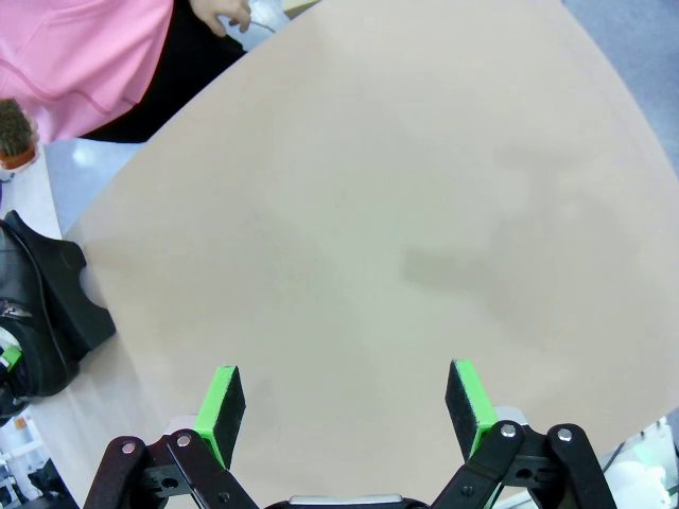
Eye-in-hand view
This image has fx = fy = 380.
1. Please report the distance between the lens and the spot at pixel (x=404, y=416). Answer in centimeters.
37.8
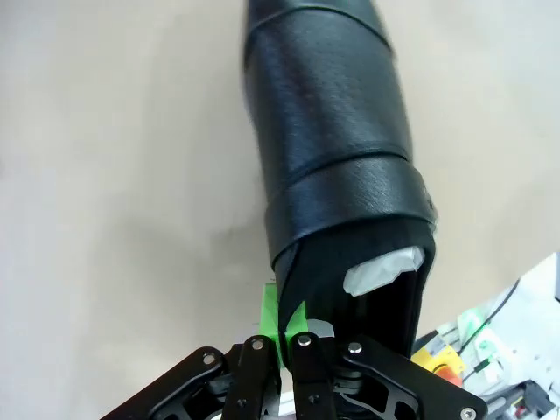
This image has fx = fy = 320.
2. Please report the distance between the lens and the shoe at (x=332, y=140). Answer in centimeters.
11.0
